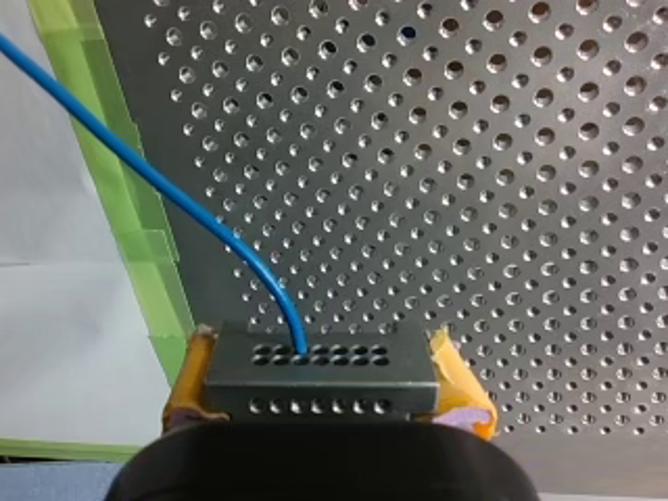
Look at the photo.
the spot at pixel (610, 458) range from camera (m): 0.433
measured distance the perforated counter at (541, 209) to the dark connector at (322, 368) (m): 0.263
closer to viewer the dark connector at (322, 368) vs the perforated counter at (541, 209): dark connector
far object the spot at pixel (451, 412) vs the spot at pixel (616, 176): spot at pixel (616, 176)
